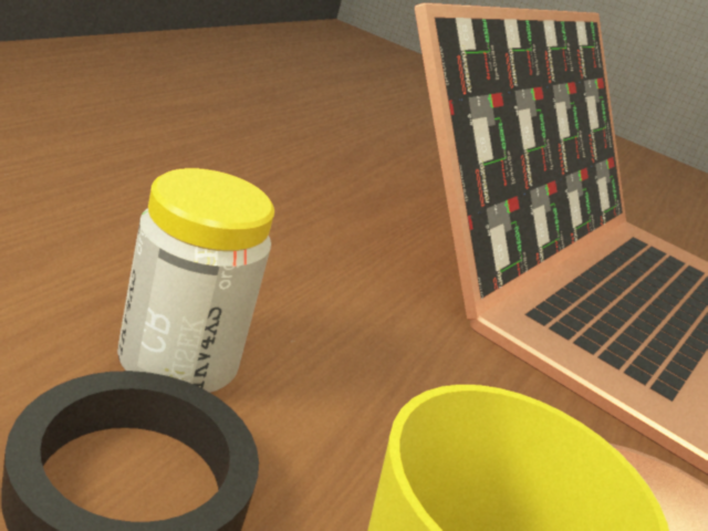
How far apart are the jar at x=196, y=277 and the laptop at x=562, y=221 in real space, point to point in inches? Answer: 15.5
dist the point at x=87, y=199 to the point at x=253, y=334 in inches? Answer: 6.8
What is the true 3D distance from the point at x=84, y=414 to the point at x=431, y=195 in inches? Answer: 17.9
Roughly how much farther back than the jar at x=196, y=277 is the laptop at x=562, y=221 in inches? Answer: 12.0
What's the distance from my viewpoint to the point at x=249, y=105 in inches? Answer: 31.7
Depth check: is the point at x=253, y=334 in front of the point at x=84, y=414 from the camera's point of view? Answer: no
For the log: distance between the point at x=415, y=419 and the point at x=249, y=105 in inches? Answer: 23.8
